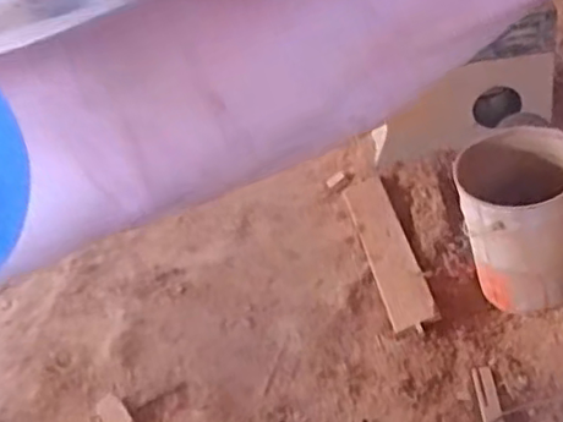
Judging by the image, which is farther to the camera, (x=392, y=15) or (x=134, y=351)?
(x=134, y=351)

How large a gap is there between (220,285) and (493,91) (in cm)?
92.5

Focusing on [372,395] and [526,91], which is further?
[526,91]

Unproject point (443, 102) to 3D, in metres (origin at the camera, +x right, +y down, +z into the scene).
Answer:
(0.459, -0.310, 2.034)

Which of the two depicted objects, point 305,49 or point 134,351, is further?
point 134,351

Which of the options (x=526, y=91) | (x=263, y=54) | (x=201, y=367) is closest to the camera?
(x=263, y=54)

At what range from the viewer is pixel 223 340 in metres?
1.875

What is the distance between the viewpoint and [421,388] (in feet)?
5.396

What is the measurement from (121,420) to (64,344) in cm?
32.8

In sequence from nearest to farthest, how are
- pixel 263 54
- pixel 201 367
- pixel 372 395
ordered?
pixel 263 54 → pixel 372 395 → pixel 201 367

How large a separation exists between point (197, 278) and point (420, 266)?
2.080 feet

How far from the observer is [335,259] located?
6.520ft

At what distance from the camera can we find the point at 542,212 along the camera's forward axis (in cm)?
149.5

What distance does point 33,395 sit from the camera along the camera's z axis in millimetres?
1871

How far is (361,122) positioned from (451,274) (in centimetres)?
155.6

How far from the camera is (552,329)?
1.639 metres

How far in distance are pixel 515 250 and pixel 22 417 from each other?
1.182m

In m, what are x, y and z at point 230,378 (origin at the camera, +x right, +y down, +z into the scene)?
(-0.107, 0.390, 1.791)

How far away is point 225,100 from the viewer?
0.982 ft

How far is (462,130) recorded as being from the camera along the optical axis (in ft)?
6.856

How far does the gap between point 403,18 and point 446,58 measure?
2.6 centimetres

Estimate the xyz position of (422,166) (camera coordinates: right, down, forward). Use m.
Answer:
(0.413, -0.130, 2.107)

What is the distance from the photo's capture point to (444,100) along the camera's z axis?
6.668 feet
